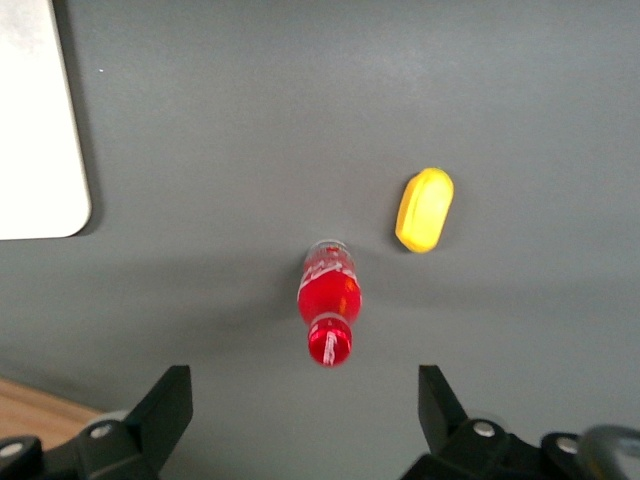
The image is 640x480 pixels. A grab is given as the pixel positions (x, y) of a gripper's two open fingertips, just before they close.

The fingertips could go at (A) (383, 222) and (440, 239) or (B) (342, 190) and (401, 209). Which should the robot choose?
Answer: A

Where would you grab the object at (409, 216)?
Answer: [[382, 199], [457, 213]]

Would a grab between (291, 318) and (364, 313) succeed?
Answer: Yes

